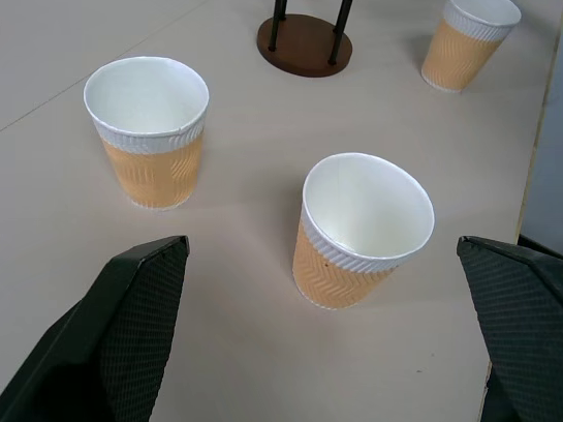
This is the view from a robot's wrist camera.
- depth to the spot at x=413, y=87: 0.431 m.
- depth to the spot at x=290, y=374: 0.246 m.
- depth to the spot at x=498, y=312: 0.087 m.
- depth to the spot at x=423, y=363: 0.261 m.
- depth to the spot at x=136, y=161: 0.245 m.
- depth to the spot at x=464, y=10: 0.367 m.
